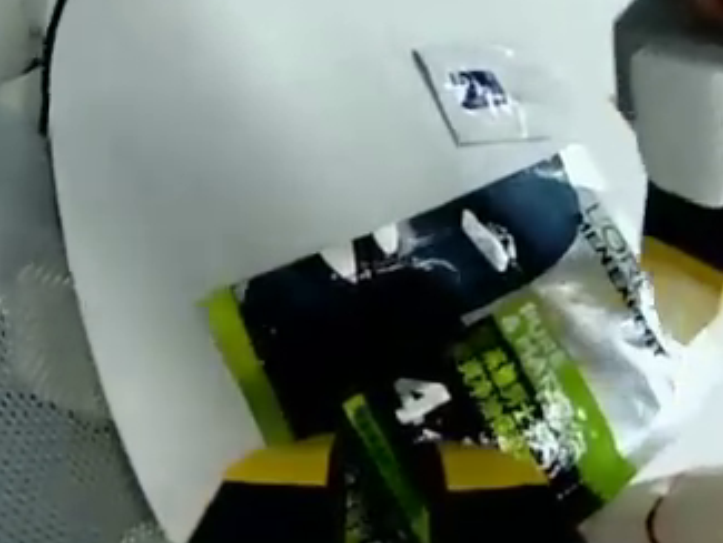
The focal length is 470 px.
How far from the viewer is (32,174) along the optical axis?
6.08 inches

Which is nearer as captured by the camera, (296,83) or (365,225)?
(365,225)

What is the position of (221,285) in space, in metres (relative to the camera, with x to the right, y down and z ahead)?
(-0.044, 0.005, 0.142)

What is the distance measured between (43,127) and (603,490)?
255mm

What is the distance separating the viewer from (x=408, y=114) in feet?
0.592

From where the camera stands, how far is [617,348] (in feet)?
0.467

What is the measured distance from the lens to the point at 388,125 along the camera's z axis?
0.176 meters

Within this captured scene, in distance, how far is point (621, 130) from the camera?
0.195 meters

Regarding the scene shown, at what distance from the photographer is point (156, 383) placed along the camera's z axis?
126mm

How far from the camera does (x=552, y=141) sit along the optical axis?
184 millimetres

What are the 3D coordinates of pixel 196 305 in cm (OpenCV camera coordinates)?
(-5.1, 1.1, 13.8)

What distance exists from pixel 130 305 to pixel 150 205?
37mm

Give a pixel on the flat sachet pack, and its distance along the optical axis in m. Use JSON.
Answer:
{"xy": [443, 348], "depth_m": 0.137}

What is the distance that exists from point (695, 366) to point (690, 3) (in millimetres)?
138

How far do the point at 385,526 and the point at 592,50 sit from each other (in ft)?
0.843

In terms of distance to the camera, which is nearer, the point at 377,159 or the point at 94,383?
the point at 94,383

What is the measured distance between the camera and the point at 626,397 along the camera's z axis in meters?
0.135

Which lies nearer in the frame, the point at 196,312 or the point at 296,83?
the point at 196,312
